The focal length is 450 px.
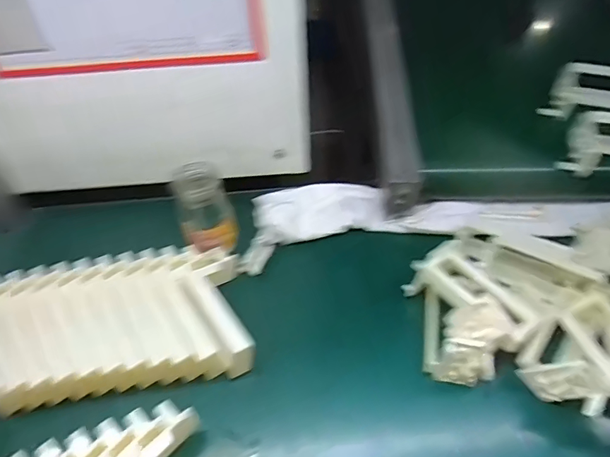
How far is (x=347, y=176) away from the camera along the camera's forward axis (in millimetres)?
1735

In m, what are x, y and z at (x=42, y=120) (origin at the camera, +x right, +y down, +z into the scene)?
(-0.333, -0.137, 0.567)

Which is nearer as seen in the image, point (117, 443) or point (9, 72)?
point (117, 443)

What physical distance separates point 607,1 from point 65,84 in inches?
40.01

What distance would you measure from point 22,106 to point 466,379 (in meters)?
0.60

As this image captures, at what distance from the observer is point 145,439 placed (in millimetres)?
398

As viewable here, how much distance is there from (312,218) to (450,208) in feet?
0.62

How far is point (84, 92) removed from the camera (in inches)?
22.28

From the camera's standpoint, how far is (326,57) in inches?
68.06

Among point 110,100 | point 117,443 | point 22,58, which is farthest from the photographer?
point 110,100

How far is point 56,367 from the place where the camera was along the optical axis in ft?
1.49

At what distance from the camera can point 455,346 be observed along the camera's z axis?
43.3cm

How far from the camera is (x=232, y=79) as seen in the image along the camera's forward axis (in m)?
0.57

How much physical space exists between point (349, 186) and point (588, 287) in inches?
12.17

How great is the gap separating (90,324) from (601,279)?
556mm

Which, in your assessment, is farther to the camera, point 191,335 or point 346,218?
point 346,218

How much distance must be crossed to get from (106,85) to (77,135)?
8.0 cm

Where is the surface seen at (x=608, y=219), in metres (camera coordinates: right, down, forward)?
(0.381, -0.011, 0.561)

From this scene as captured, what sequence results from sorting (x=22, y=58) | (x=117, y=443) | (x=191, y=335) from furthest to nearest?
1. (x=22, y=58)
2. (x=191, y=335)
3. (x=117, y=443)

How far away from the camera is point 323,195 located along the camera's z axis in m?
0.61

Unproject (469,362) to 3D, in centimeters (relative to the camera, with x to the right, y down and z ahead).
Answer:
(16.1, 13.2, 43.9)

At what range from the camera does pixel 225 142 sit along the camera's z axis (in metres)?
0.63
